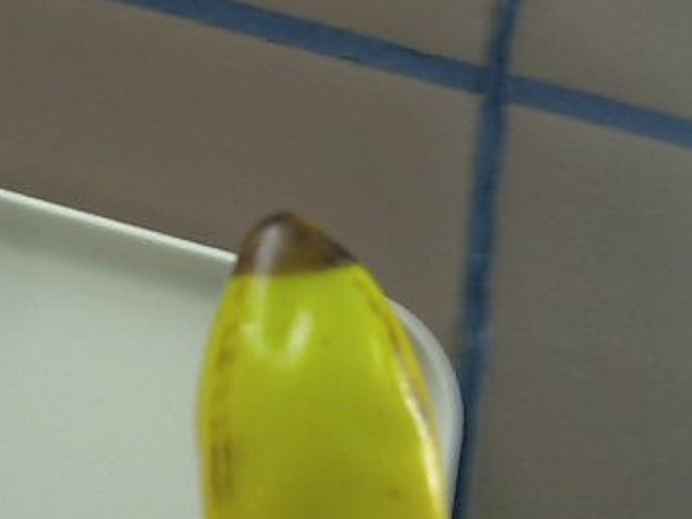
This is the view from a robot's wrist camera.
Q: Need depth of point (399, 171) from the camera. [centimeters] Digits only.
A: 29.4
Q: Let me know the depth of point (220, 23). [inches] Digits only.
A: 11.0
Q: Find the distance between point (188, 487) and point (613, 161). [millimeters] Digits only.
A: 170
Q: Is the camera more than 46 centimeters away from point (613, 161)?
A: no
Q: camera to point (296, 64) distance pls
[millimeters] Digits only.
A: 286
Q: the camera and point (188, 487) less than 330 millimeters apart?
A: yes
